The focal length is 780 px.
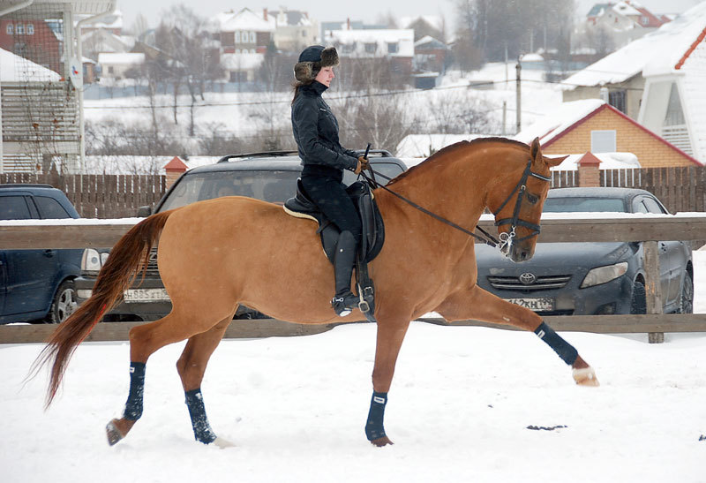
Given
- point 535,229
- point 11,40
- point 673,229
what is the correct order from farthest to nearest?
1. point 11,40
2. point 673,229
3. point 535,229

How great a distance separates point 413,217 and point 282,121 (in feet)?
203

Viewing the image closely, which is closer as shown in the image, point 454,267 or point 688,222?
point 454,267

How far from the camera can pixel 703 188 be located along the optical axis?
72.7 feet

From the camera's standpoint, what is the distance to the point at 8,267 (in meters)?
9.26

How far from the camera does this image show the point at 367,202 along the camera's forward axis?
16.7ft

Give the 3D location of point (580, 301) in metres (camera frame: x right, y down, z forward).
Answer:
(2.38, 0.63, 8.20)

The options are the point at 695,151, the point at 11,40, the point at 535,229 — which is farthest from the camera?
the point at 695,151

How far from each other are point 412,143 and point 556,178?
23728 millimetres

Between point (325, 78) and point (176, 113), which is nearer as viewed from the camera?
point (325, 78)

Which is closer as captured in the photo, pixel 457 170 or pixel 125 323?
pixel 457 170

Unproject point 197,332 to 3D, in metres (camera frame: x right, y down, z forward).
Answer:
(-1.00, 0.58, 5.02)

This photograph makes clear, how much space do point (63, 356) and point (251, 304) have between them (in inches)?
49.6

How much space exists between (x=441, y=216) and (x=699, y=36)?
35949 mm

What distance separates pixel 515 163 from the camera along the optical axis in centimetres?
496

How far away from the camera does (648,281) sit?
8227mm

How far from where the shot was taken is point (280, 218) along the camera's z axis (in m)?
5.14

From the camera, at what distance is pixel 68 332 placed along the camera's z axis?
17.0ft

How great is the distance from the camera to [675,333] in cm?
865

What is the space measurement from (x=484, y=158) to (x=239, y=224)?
164cm

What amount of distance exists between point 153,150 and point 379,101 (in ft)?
50.3

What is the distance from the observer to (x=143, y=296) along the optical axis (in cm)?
815

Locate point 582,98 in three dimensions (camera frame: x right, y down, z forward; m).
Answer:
(13.51, -8.43, 46.28)
